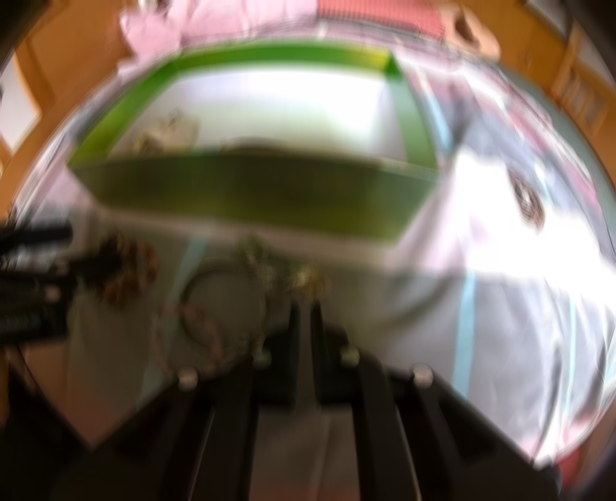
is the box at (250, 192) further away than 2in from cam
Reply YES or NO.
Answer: YES
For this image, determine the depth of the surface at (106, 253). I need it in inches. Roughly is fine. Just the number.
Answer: 4
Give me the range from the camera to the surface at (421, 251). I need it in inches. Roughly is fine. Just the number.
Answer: 6
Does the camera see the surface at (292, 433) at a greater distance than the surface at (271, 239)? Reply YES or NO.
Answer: NO
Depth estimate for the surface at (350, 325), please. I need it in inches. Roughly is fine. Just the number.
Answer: 5
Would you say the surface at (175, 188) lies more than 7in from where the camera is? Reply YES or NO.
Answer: NO
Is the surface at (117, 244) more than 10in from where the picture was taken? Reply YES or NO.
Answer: NO
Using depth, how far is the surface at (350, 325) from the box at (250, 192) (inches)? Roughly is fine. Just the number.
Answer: 4
